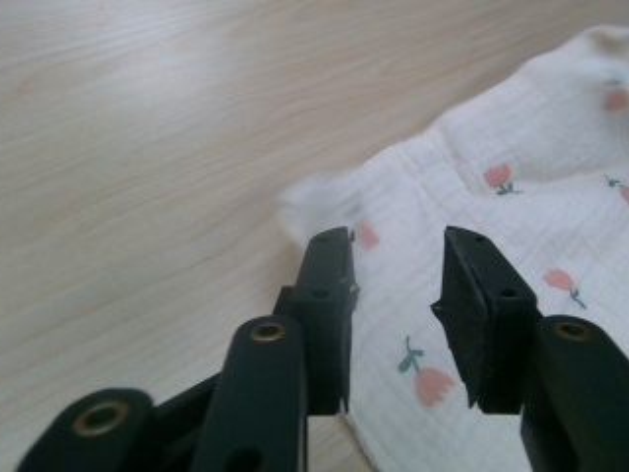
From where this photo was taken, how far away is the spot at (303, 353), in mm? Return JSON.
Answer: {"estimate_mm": 67}
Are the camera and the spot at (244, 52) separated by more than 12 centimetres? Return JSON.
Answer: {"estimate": true}
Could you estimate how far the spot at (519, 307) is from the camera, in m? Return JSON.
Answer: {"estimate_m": 0.07}
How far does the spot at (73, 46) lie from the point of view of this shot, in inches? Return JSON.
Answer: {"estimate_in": 10}
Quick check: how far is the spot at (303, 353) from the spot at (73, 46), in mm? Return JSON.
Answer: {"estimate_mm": 249}
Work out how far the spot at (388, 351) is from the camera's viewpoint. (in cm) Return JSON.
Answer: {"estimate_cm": 18}
